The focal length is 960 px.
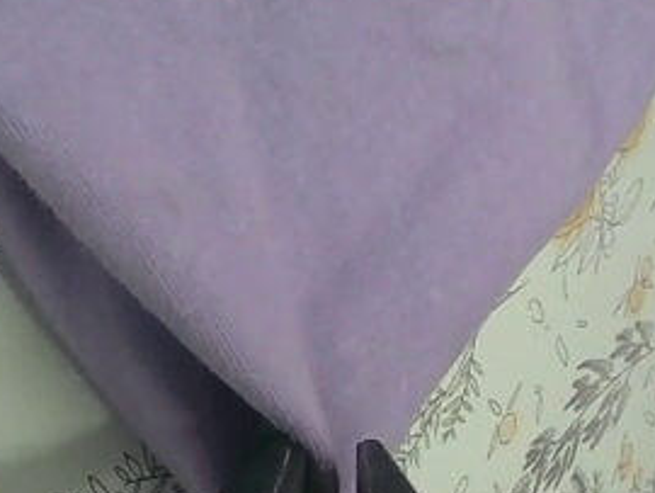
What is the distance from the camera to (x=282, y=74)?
0.510 ft

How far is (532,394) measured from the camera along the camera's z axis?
10.67 inches

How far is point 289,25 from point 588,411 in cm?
19.4

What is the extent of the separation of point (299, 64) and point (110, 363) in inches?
2.24

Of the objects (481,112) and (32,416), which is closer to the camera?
(32,416)

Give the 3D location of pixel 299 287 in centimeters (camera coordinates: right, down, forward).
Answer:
(-0.4, 0.7, 15.4)

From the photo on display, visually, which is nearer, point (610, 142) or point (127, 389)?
point (127, 389)

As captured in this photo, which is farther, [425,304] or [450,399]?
[450,399]

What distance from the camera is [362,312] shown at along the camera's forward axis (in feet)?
0.537

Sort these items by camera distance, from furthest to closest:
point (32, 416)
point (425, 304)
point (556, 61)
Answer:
1. point (556, 61)
2. point (425, 304)
3. point (32, 416)

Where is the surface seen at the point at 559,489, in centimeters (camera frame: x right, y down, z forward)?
(7.3, 7.7, 29.5)

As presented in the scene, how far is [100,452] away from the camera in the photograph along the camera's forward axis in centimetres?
15.1

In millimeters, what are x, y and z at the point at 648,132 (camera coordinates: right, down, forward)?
(104, -36, 311)

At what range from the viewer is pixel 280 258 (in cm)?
15.0

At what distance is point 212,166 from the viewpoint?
0.142 m

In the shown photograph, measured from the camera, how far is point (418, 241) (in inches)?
6.88

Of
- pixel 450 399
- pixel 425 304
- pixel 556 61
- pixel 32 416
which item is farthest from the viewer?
pixel 450 399

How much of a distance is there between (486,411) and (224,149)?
0.441 ft

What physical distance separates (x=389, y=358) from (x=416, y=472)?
70 mm

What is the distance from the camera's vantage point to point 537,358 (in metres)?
0.270

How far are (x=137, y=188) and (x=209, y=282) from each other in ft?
0.056

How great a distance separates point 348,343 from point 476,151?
5.1 centimetres

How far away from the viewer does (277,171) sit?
0.502ft
